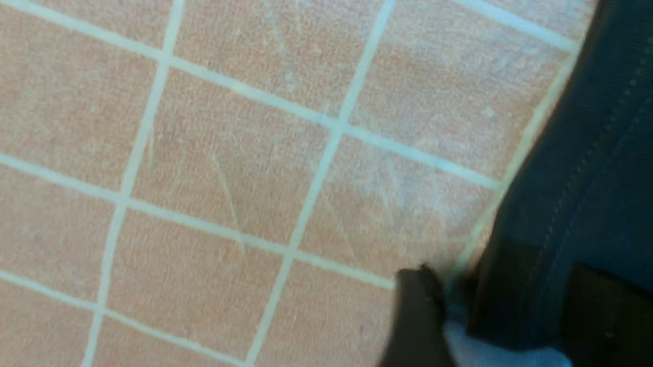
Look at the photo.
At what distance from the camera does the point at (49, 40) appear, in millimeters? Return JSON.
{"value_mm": 116}
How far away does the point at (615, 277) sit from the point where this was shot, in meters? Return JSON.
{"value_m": 0.134}
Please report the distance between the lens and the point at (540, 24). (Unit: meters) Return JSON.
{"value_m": 0.116}
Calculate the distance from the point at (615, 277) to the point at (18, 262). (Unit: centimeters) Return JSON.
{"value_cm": 17.4}
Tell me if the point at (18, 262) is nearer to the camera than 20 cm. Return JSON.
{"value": true}
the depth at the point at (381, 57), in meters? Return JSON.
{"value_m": 0.118}
